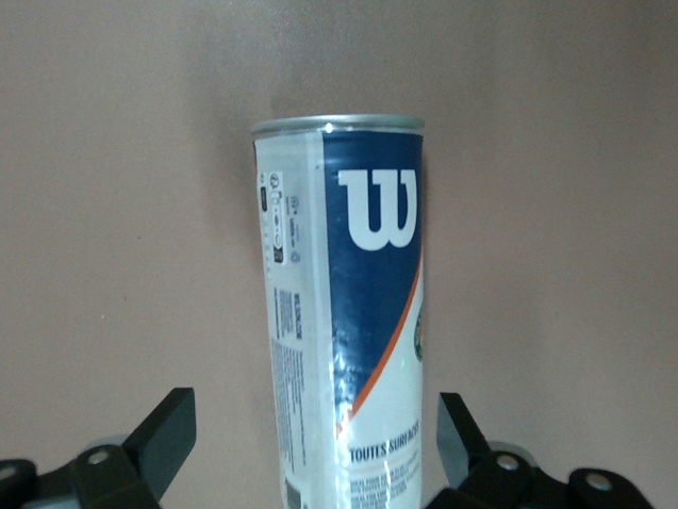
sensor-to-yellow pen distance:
Not in the image
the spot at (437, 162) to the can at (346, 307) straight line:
4.1 inches
